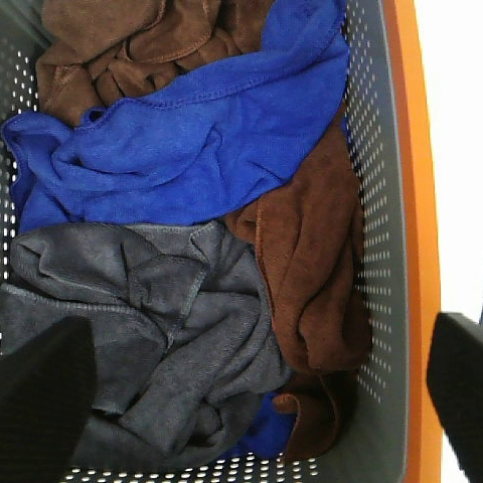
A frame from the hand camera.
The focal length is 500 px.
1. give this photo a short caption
a basket of crumpled cloths
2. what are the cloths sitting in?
a basket with small holes
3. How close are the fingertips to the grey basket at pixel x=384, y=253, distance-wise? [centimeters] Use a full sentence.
Distance from the claw tips to the grey basket at pixel x=384, y=253 is estimated at 17.8 cm.
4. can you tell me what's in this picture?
a close-up from above of crumpled brown, blue and dark grey cloths piled in a grey basket with an orange rim, with dark gripper fingers at the edges.
